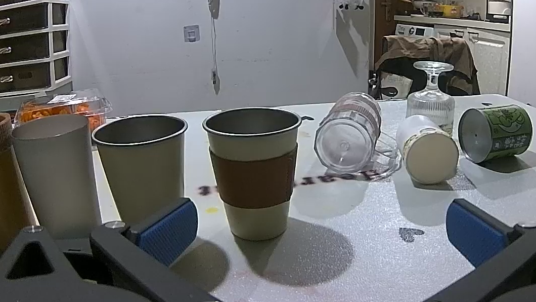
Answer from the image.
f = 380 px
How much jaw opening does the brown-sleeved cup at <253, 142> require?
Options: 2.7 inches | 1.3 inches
2.7 inches
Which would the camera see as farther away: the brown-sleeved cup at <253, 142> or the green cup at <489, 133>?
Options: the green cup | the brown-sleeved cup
the green cup
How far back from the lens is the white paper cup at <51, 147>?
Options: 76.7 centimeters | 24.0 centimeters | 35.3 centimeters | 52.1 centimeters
24.0 centimeters
